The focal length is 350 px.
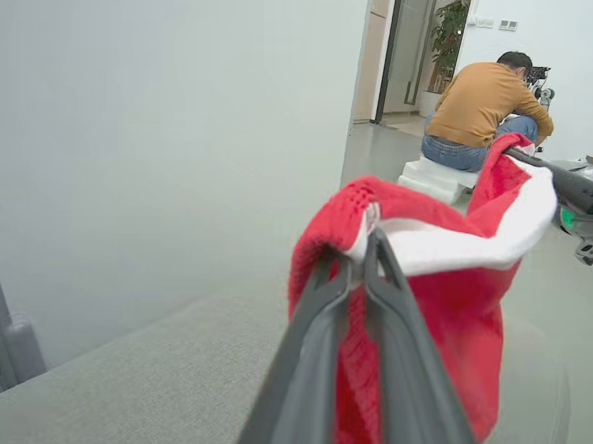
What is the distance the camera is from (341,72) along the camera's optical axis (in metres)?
1.082

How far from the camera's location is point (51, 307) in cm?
70.9

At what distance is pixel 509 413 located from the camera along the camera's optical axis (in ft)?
1.356

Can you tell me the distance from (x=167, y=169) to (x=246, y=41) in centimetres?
34.0

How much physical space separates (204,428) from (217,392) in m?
0.044

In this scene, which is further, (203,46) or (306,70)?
(306,70)

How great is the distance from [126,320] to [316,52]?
0.836 metres

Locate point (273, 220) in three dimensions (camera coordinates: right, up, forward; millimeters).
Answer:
(-67, 7, 1096)

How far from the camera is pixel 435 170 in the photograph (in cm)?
194.5

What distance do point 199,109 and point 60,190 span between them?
306 millimetres

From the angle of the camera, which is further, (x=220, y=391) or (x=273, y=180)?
(x=273, y=180)

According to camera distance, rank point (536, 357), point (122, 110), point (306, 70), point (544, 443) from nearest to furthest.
point (544, 443) < point (536, 357) < point (122, 110) < point (306, 70)

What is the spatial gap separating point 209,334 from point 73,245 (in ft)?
1.216

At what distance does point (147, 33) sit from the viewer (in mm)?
652

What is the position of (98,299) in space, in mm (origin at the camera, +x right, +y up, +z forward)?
(-404, -159, 770)

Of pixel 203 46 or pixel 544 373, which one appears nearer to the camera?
pixel 544 373

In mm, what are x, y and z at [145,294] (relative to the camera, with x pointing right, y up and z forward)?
(-343, -167, 849)

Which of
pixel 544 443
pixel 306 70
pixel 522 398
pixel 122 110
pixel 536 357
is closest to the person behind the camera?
pixel 544 443

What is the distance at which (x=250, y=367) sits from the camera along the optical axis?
0.439 meters

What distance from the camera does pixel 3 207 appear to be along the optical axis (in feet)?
1.956

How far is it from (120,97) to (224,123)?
23.5 cm

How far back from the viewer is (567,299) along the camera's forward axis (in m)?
1.301

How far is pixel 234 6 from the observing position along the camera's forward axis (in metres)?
0.749
